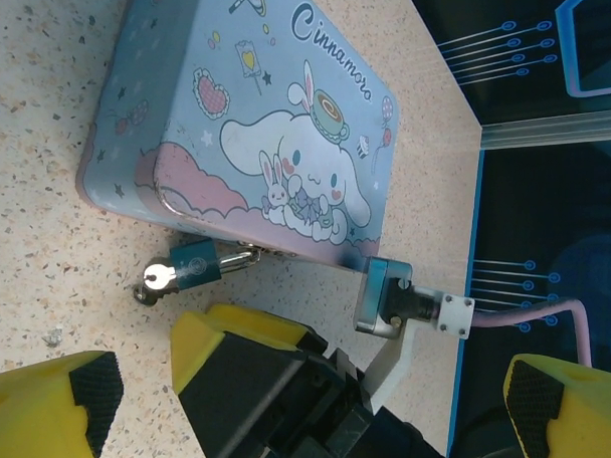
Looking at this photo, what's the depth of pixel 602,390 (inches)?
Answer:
2.7 inches
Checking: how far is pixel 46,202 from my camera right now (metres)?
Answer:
0.176 metres
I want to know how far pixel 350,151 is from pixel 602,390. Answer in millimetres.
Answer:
186 millimetres
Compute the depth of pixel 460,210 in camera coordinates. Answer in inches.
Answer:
26.2 inches
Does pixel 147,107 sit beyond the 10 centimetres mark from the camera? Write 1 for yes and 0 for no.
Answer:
1
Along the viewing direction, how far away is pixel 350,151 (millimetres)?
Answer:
237 millimetres
